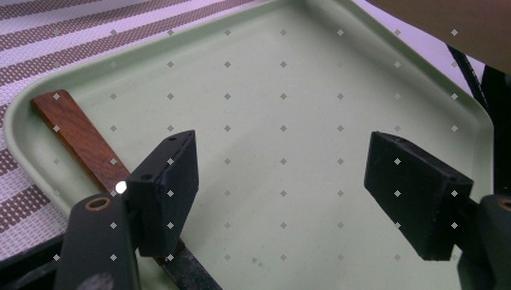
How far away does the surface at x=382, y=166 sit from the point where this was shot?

The surface at x=382, y=166 lies at roughly 9.4 cm from the camera.

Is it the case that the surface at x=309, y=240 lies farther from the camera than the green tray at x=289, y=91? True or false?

false

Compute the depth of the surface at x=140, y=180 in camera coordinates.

From the viewpoint of this photo, the surface at x=140, y=180 is 6.7 cm away.

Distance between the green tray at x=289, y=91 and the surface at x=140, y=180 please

distance from the green tray at x=289, y=91 to the surface at x=140, y=180 is roughly 16.7 cm

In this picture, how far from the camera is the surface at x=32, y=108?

The camera is separated from the surface at x=32, y=108 by 12.5 cm.

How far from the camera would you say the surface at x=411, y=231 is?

From the viewpoint of this photo, the surface at x=411, y=231 is 8.0 cm away.

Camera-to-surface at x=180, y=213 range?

As far as I can tell, the surface at x=180, y=213 is 8.2 cm from the camera.

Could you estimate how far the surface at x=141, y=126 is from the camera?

The camera is separated from the surface at x=141, y=126 by 14.9 cm.

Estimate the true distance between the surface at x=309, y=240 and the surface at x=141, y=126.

The straight-line distance between the surface at x=309, y=240 and the surface at x=141, y=126 is 11.6 cm.

